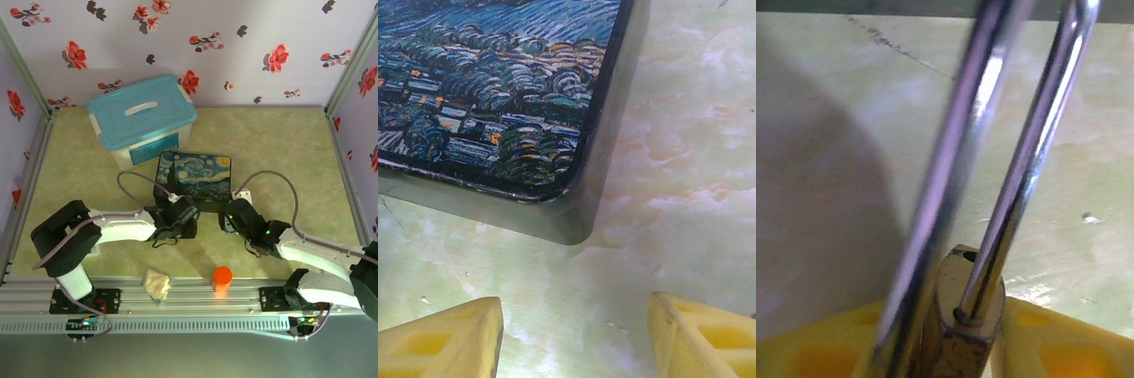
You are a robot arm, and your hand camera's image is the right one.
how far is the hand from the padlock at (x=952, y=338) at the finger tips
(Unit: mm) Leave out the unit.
25
